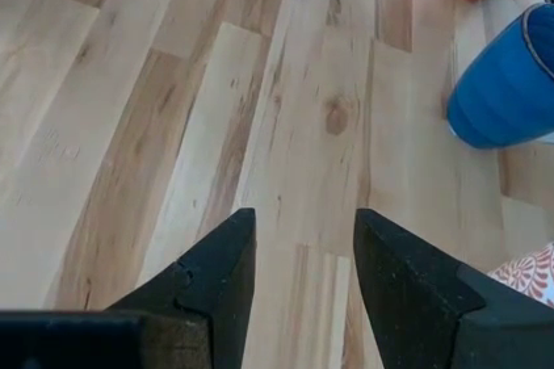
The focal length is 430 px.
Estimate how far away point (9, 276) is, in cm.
22.8
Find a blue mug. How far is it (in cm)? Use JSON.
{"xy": [545, 78], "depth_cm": 28.3}
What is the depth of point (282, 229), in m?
0.29
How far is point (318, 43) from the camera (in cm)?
37.1
